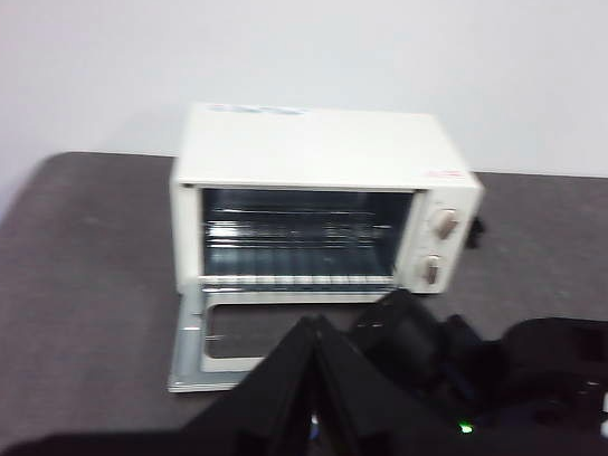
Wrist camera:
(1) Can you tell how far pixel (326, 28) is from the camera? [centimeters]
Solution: 87.4 cm
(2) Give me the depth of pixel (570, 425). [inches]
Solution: 11.0 in
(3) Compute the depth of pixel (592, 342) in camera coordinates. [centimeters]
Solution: 28.5 cm
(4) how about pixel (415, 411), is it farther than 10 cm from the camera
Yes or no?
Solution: no
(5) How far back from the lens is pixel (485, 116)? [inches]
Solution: 39.0 in
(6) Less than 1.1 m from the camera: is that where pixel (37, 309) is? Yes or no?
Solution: yes
